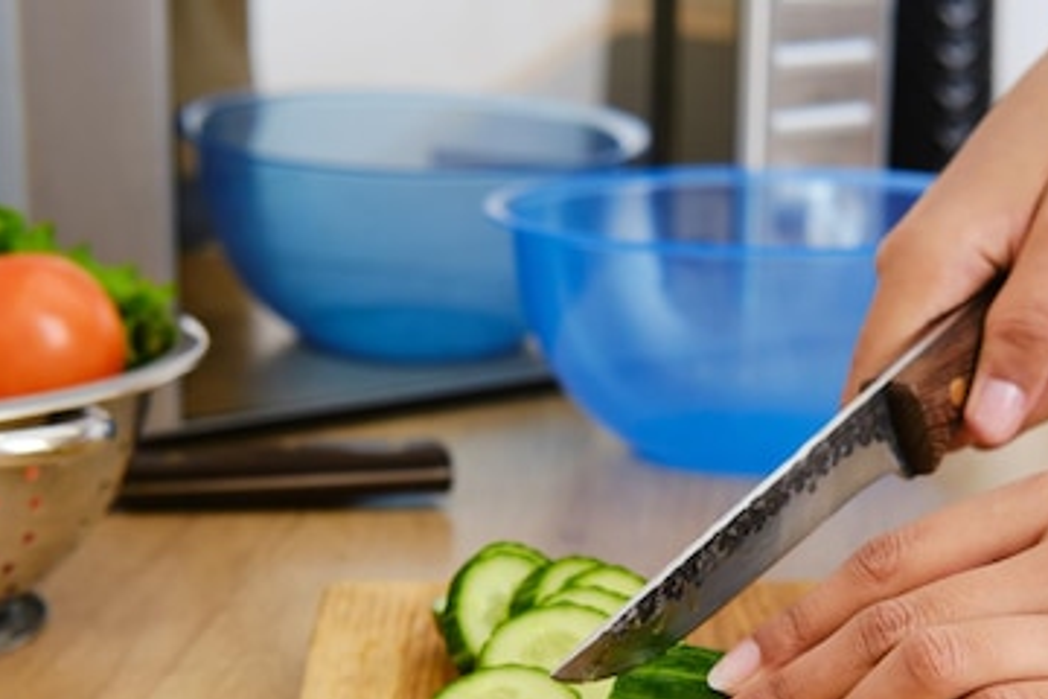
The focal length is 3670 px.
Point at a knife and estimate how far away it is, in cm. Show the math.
Location: (799, 496)
Edges: (554, 677), (997, 286)
Size in the image = √((997 − 554)² + (677 − 286)²) = 591 px
Real size ≈ 17.8 cm
Depth = focal length × real size ÷ size in the image = 3670 × 17.8 ÷ 591 = 110.5 cm
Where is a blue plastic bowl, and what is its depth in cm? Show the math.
Location: (385, 208)
Edges: (211, 214), (647, 144)
Size in the image = √((647 − 211)² + (214 − 144)²) = 442 px
Real size ≈ 18.6 cm
Depth = focal length × real size ÷ size in the image = 3670 × 18.6 ÷ 442 = 154.4 cm
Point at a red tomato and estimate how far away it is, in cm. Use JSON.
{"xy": [18, 330], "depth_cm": 118.1}
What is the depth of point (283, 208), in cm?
149.6
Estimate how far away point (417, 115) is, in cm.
158.9
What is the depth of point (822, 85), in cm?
169.7
